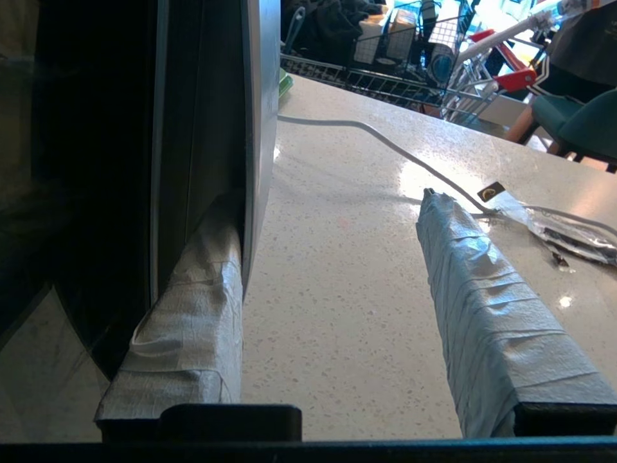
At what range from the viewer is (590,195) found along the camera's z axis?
2.220ft

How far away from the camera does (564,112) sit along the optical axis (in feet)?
7.37

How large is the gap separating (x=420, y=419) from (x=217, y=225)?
9.23 inches

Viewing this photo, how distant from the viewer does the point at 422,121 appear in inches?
29.48

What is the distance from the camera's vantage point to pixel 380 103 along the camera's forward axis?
77.0 cm

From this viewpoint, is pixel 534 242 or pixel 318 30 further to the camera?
pixel 318 30

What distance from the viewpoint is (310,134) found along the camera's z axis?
0.59 m

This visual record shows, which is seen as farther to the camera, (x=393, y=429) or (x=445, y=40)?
(x=445, y=40)

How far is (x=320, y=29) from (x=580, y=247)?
100.5 centimetres

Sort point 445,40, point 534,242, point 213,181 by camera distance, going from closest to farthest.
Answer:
1. point 213,181
2. point 534,242
3. point 445,40

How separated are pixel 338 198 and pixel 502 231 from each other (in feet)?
0.70

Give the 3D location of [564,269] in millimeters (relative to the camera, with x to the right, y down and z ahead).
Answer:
(300, 45, 483)

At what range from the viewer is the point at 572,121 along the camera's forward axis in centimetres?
204.0

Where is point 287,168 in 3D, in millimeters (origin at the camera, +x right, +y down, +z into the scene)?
(-26, -76, 502)

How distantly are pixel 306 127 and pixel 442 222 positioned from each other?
20.02 inches

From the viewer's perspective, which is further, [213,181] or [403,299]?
[403,299]

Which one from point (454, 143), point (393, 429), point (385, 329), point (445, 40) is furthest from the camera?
point (445, 40)

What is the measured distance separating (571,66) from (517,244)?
2567mm

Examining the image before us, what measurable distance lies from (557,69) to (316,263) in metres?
2.88

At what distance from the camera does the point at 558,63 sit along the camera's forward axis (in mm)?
2522

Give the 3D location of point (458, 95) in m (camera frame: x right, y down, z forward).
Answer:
(0.448, -0.408, 1.238)

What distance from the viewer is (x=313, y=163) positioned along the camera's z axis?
0.53 metres

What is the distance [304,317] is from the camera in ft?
1.08
